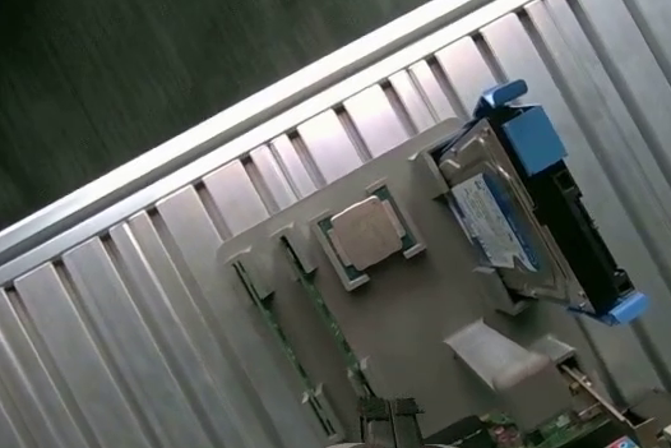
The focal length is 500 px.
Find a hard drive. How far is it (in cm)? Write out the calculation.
Pixel: (513, 199)
Edge pixels: (473, 115), (580, 311)
Apparent span = sqrt((580 - 473)^2 + (311 - 115)^2) = 223 px
Physical span ≈ 10.7 cm
Depth = focal length * physical span / apparent span = 500 * 10.7 / 223 = 24.0 cm
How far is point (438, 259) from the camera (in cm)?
37.0
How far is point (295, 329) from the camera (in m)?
0.366
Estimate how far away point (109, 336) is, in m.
0.370
